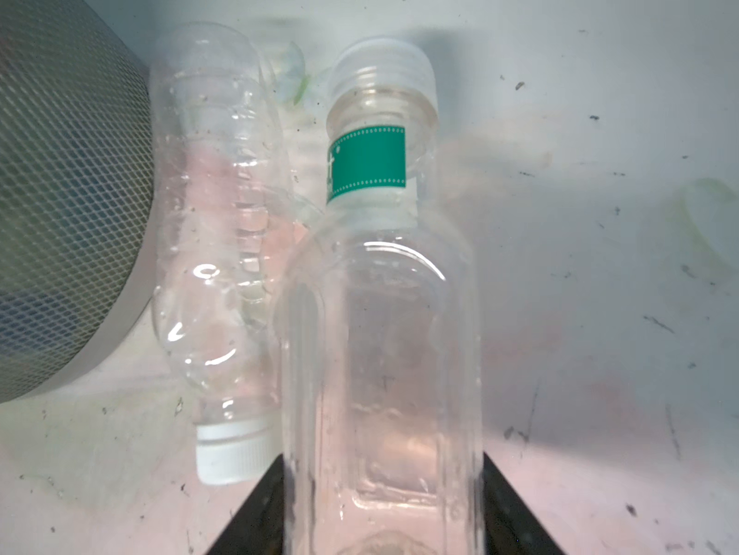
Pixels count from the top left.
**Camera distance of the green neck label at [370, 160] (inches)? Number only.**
4

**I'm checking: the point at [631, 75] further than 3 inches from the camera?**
yep

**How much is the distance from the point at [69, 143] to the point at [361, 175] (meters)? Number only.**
0.11

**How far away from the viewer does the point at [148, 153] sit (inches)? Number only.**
6

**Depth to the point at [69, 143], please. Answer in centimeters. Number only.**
12

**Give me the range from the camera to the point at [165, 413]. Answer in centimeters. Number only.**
16

